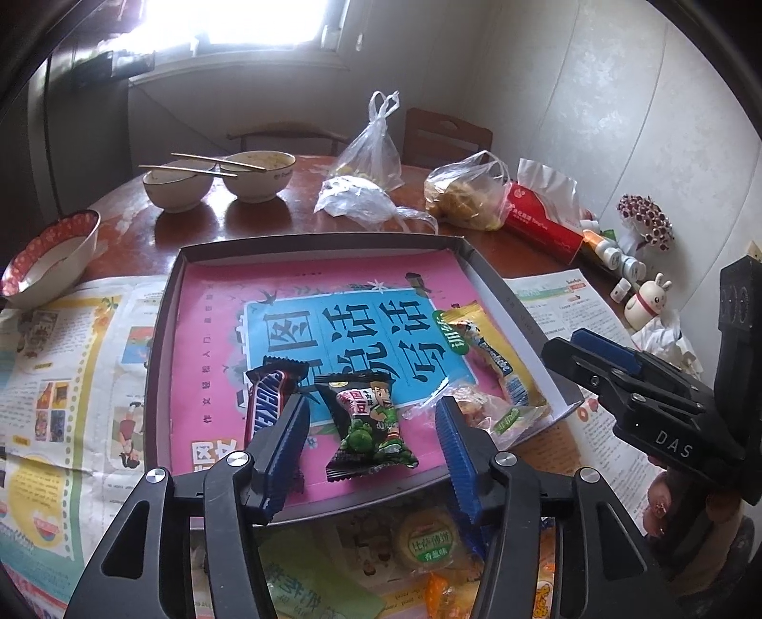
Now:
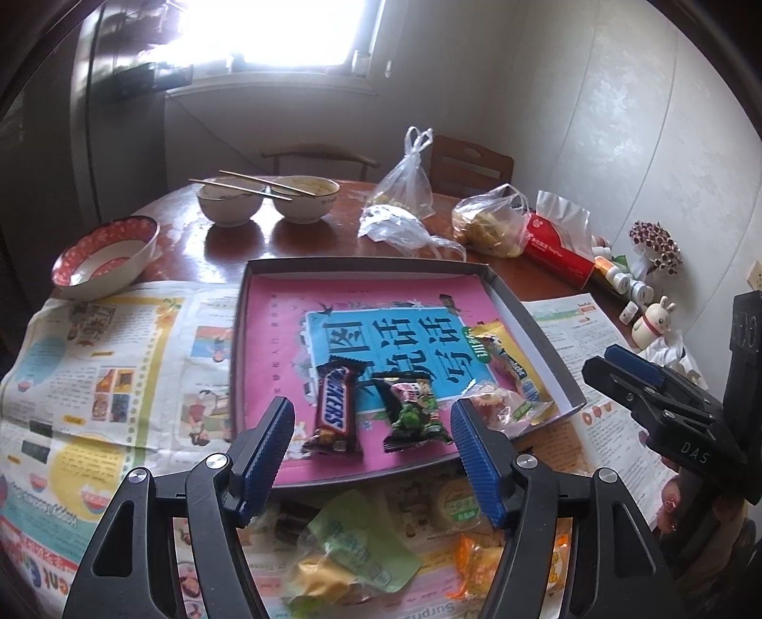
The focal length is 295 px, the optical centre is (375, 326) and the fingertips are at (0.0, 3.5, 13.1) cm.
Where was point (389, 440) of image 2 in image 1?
[334, 466]
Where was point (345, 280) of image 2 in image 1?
[295, 262]
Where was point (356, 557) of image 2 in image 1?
[301, 604]
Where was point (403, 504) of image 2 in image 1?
[359, 537]
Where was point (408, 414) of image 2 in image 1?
[357, 433]
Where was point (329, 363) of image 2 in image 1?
[263, 366]
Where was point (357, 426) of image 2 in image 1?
[294, 447]
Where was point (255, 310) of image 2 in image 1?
[187, 304]
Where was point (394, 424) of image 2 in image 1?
[341, 443]
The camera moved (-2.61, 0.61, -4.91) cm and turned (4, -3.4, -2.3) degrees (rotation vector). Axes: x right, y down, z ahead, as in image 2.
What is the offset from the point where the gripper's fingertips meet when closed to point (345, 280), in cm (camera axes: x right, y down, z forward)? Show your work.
Same point in image 1: (295, 262)
Lens distortion: too large to triangulate
Estimated depth ~ 32.7 cm
Right of the camera = (x - centre x) * depth / focal length = (345 - 375) * 32.7 / 295 = -3.3 cm
Down from the camera = (y - centre y) * depth / focal length = (280 - 326) * 32.7 / 295 = -5.1 cm
From the fingertips = (right, down, depth) - fingertips = (-3.3, -5.1, 32.7) - (0.0, 3.5, 13.1) = (-3.3, -8.6, 19.6) cm
Between the fingers? no
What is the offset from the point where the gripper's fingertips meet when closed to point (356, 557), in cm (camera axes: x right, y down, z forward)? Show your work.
Same point in image 1: (301, 604)
Lens distortion: too large to triangulate
Estimated depth ~ 13.5 cm
Right of the camera ~ -1.1 cm
Down from the camera ~ 13.7 cm
From the fingertips = (right, down, depth) - fingertips = (-1.1, 13.7, 13.5) - (0.0, 3.5, 13.1) = (-1.1, 10.2, 0.4) cm
Between the fingers? no
